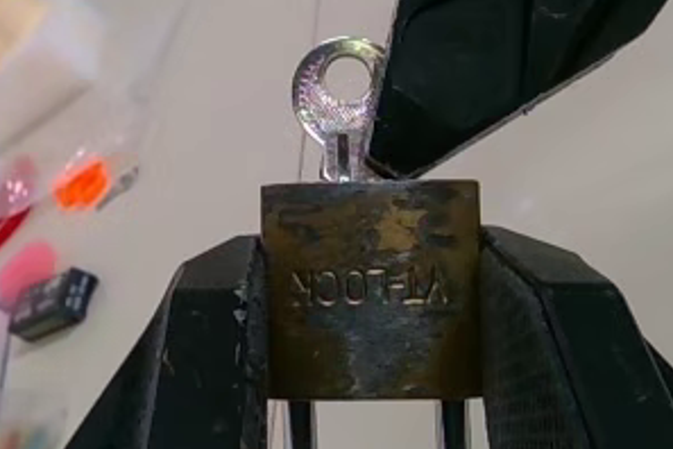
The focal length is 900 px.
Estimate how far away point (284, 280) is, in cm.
9.4
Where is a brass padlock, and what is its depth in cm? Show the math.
Pixel: (370, 257)
Endpoints: (371, 181), (373, 397)
Size in pixels = √((373 - 371)² + (397 - 181)²) = 216 px
True size ≈ 2.3 cm
Distance = focal length × true size / size in pixels = 900 × 2.3 / 216 = 9.6 cm
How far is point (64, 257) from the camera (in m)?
0.468
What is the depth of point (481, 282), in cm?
9.3
